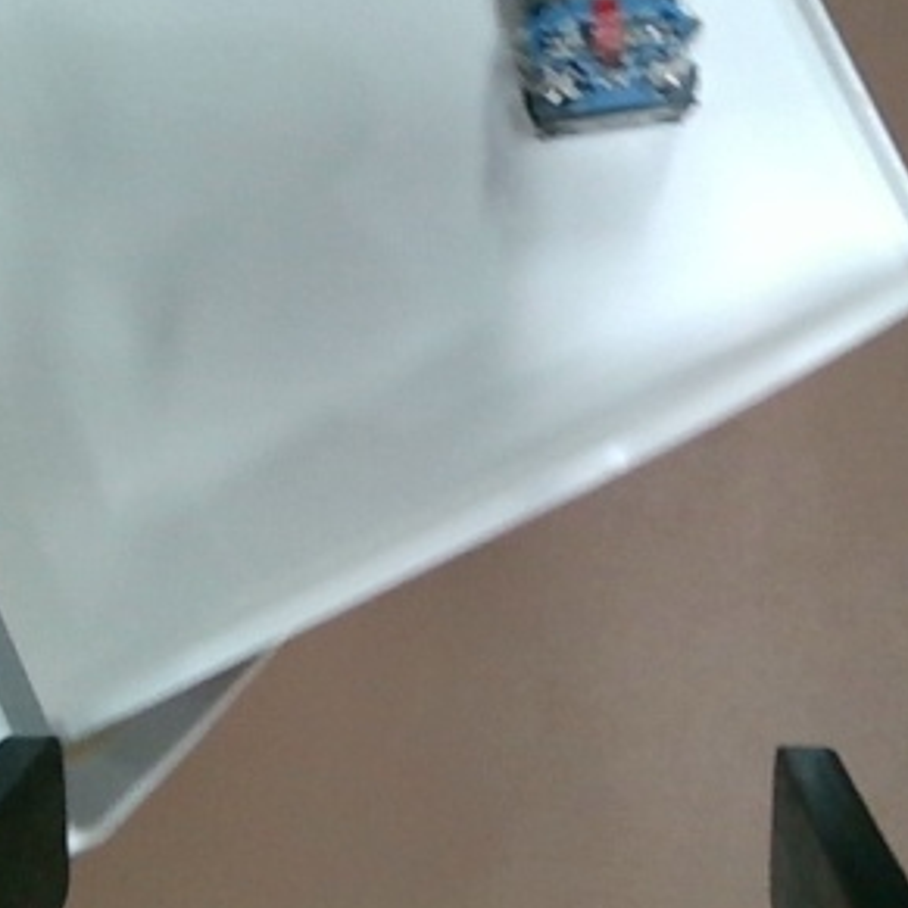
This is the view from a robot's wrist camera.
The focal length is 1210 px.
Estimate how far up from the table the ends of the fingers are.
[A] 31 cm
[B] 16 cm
A
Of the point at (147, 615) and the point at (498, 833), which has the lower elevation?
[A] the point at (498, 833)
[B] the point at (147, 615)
A
